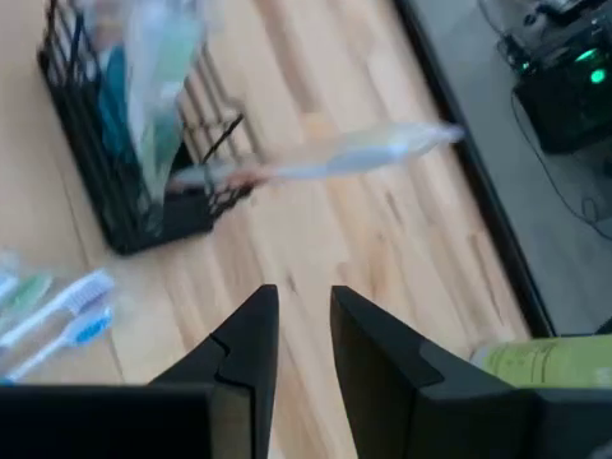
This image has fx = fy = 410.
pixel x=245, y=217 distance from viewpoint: 13.3 in
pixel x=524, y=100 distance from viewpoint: 108.7 in
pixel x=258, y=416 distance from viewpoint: 2.5 in
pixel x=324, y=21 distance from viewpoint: 18.5 in
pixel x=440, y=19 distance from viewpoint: 100.1 in
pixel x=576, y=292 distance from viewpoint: 96.7 in
